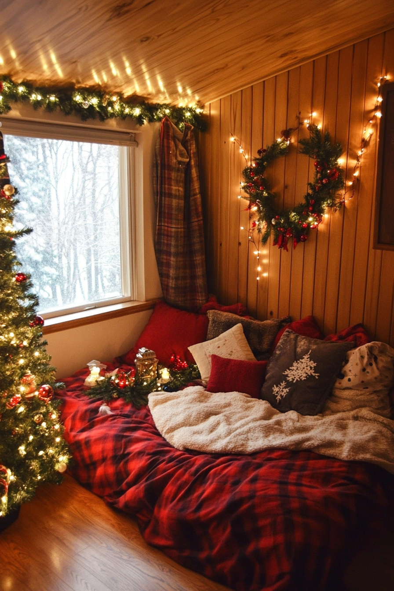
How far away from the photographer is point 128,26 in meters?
2.23

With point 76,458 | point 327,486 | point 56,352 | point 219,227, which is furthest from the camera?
point 219,227

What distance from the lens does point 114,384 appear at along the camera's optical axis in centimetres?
301

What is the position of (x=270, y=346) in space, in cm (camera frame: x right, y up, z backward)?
(48, -34, -321)

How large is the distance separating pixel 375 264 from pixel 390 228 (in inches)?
9.4

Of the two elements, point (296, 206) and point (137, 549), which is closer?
point (137, 549)

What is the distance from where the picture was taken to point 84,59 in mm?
2482

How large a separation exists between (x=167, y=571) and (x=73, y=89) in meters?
2.59

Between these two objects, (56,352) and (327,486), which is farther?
(56,352)

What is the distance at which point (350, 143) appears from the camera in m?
2.91

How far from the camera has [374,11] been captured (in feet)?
8.01

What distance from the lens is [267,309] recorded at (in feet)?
11.5

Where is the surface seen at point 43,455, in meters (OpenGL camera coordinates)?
(-0.75, -0.79, -2.38)

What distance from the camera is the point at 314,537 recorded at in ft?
6.02

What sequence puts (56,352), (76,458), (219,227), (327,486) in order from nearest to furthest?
(327,486) → (76,458) → (56,352) → (219,227)

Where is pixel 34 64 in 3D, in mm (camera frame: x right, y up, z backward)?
(-817, 1162, -2441)

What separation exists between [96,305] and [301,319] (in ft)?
4.70

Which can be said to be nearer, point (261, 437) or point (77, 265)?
point (261, 437)

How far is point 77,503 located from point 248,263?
197cm

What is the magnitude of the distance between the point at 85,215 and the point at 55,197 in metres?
0.27

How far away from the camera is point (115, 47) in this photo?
2420 mm

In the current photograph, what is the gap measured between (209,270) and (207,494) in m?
2.09

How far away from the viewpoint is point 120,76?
2795mm
